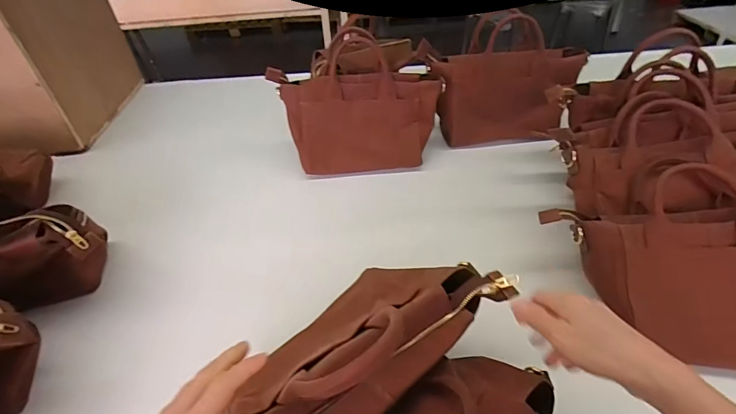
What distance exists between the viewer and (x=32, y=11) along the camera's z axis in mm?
870

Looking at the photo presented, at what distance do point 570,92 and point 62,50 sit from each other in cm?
111.2

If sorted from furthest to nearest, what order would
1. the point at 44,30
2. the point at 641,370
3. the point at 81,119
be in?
the point at 81,119 → the point at 44,30 → the point at 641,370

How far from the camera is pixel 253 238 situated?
92.3 centimetres

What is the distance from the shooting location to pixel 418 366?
0.395m

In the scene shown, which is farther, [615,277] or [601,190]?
[601,190]

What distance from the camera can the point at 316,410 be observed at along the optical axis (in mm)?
360

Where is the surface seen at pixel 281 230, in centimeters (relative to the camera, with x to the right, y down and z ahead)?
(-20.2, 5.4, 95.0)

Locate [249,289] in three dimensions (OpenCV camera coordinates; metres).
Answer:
(-0.255, 0.177, 0.874)

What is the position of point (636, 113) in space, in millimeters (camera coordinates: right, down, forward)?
(417, -145, 630)

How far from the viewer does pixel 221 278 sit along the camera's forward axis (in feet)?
2.803

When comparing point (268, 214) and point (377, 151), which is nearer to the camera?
point (377, 151)

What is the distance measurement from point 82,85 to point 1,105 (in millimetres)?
181

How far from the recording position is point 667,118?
66.2 centimetres

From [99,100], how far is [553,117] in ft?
3.684

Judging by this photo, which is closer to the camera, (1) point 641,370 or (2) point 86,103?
(1) point 641,370

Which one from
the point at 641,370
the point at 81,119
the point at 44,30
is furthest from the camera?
the point at 81,119

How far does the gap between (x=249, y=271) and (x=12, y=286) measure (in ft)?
1.336

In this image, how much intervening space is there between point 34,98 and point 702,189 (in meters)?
1.397

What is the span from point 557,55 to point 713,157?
36.0cm

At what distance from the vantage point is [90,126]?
3.351 ft

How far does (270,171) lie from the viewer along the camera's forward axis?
0.999 metres

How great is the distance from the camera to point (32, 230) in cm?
51.2
